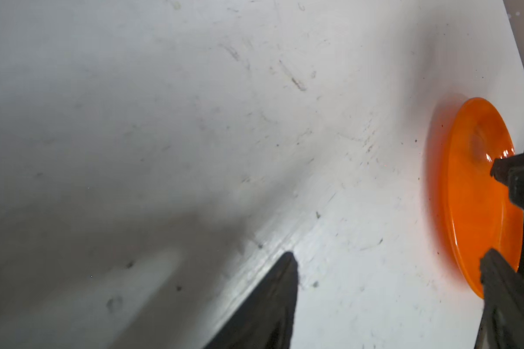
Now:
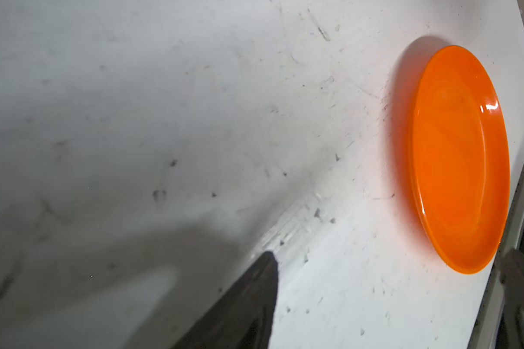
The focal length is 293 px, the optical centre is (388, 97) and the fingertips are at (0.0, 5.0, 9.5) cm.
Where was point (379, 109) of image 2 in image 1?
[363, 152]
